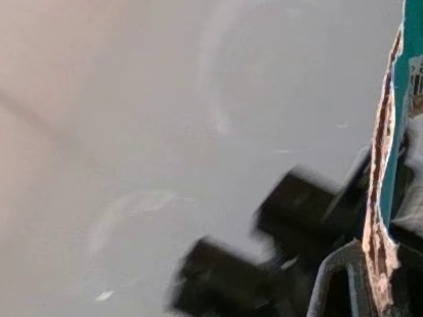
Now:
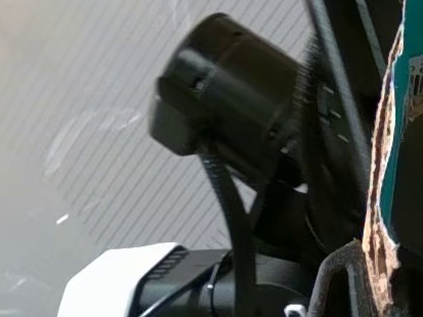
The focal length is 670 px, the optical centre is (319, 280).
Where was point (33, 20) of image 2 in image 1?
[75, 119]
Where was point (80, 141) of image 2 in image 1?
[122, 227]
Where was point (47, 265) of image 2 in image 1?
out of view
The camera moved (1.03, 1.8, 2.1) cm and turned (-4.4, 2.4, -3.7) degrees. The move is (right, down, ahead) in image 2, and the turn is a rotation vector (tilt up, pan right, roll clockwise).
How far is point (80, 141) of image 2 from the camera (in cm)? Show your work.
Same point in image 1: (122, 227)
Lens distortion: small
Without the rotation = (122, 227) rotated by (4.4, -2.4, 3.7) degrees = (95, 160)
Parallax in y = 160 − 141 = 19 px
Pixels from centre = 160 − 280 = -120 px
Depth = (focal length × move down − pixels from centre × move ahead) / parallax = (670 × 1.8 − (-120) × 2.1) / 19 = (1206 − (-252)) / 19 = 1458 / 19 = 76.7 cm
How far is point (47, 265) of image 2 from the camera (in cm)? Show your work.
Same point in image 1: out of view, so can't triangulate
Depth by eye ≈ 84.6 cm
